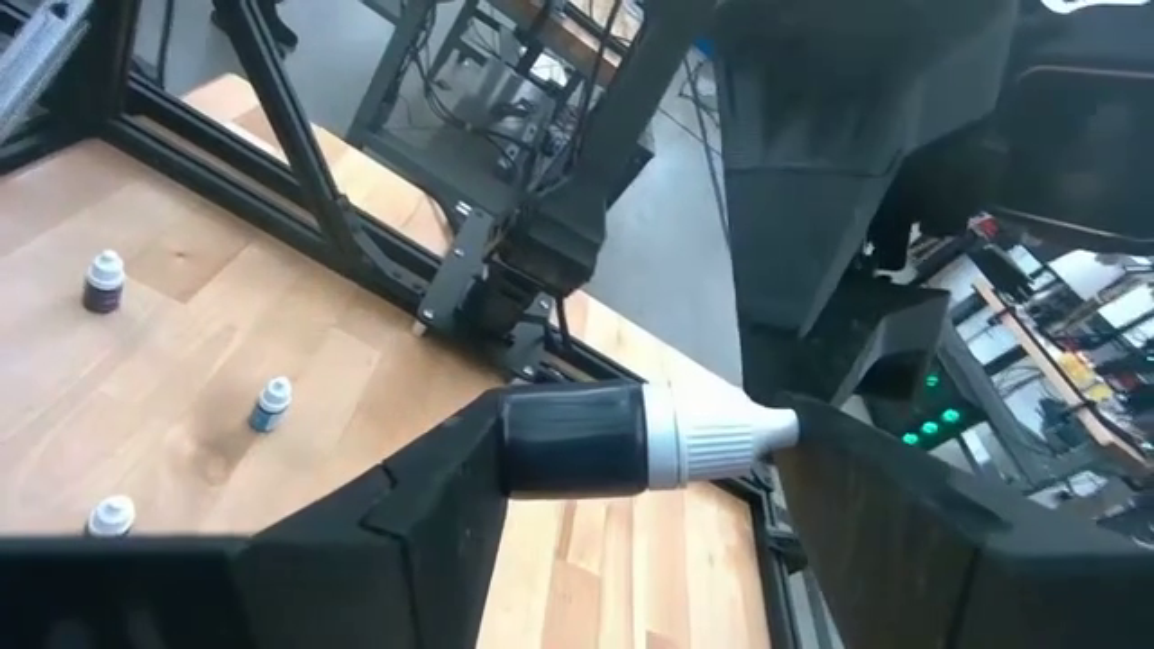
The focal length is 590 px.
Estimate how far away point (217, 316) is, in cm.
42.9
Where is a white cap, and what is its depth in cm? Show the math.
Position in the image: (711, 429)
Edges: (648, 436), (797, 436)
Span in the image = 797 - 648 = 149 px
Actual span ≈ 2.3 cm
Distance = focal length · actual span / span in the image = 590 · 2.3 / 149 = 9.1 cm
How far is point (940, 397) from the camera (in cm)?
307.6
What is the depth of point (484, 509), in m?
0.089
